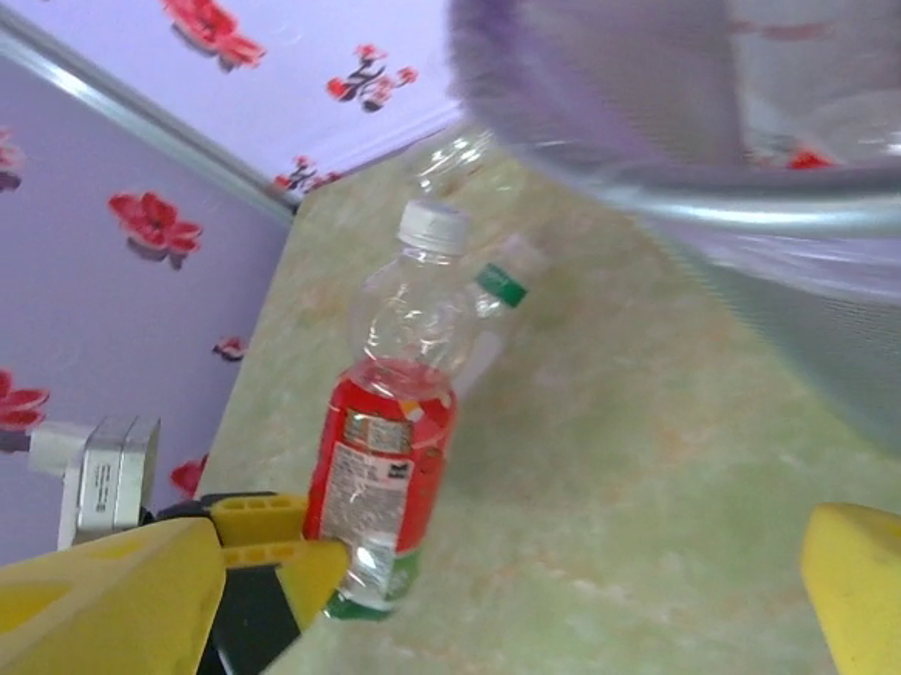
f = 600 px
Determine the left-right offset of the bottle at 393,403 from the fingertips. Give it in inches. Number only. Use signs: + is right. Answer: -2.0
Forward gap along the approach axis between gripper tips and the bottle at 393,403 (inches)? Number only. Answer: 6.4
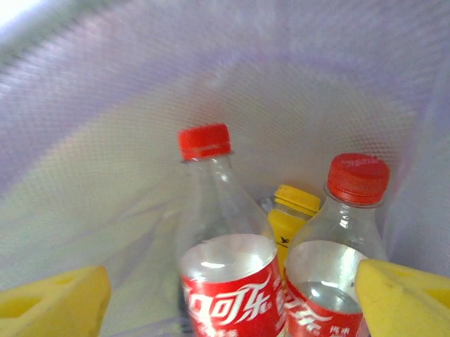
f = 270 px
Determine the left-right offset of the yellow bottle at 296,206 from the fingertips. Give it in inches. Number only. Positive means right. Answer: 2.4
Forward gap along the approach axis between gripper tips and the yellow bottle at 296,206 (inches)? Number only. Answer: 5.6
